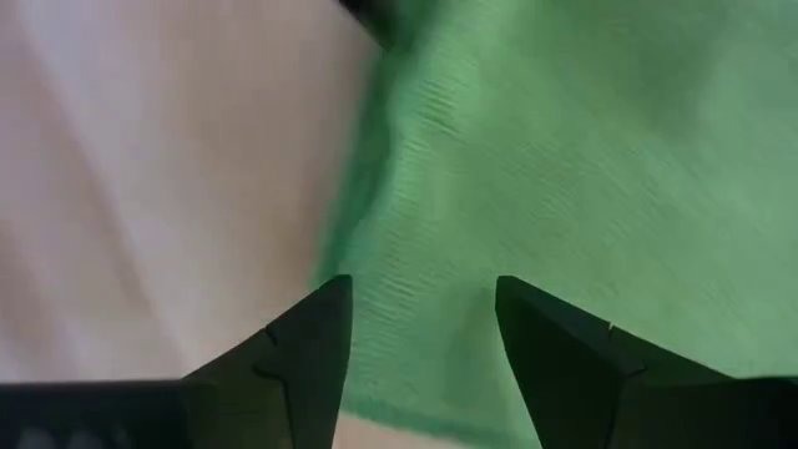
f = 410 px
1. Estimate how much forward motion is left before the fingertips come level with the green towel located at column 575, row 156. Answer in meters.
Close to 0.026 m.
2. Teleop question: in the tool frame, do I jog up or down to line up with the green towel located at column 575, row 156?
It's up in the gripper's frame.
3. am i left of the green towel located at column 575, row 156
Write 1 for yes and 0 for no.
1
